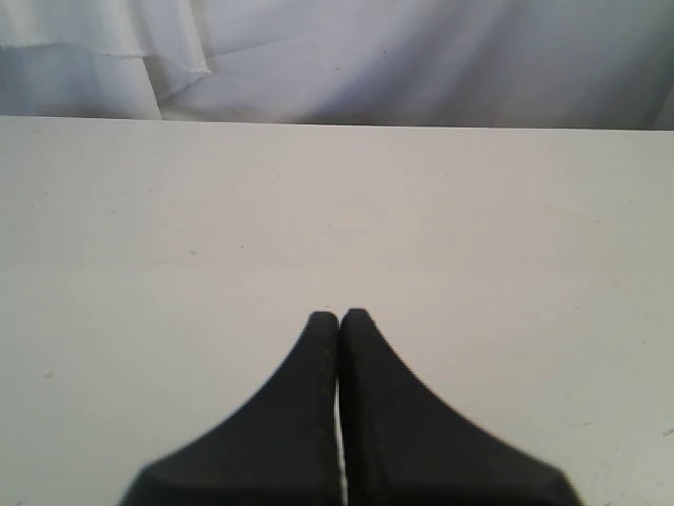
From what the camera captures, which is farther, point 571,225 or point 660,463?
point 571,225

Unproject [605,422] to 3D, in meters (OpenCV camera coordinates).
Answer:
(0.158, 0.113, 0.307)

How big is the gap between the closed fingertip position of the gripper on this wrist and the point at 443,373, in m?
0.237

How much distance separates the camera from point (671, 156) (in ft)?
1.951

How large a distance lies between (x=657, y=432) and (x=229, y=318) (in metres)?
0.281

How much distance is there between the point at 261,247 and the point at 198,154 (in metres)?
0.213

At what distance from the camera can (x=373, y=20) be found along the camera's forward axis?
0.764 meters

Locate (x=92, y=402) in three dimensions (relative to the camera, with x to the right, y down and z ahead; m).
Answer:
(-0.150, 0.106, 0.323)

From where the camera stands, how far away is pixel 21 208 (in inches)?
20.31

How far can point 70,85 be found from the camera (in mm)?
797

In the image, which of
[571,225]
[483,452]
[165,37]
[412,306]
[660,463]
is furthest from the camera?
[165,37]

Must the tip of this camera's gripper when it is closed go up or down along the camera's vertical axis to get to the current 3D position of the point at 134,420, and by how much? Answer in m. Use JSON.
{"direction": "down", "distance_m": 0.082}

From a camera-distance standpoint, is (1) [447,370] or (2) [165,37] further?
(2) [165,37]

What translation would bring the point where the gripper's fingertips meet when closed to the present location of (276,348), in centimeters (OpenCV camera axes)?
(-4.2, 5.0, 23.7)

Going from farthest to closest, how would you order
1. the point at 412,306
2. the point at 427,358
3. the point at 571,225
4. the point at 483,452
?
the point at 571,225, the point at 412,306, the point at 427,358, the point at 483,452

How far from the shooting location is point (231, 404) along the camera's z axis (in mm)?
320

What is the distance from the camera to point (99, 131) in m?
0.675

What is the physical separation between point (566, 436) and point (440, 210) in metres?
0.247

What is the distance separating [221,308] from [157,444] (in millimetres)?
114

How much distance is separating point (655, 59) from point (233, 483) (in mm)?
907

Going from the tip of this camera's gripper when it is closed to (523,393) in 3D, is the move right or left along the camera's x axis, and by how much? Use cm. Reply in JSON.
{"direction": "right", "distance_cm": 11.5}

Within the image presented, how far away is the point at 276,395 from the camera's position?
0.258 feet

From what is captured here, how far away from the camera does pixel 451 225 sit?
480 mm

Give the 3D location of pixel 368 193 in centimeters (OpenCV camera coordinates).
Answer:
(3.4, -3.7, 53.2)

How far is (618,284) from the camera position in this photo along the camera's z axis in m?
0.409

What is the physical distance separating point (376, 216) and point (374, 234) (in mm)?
30

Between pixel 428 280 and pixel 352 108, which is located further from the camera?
pixel 352 108
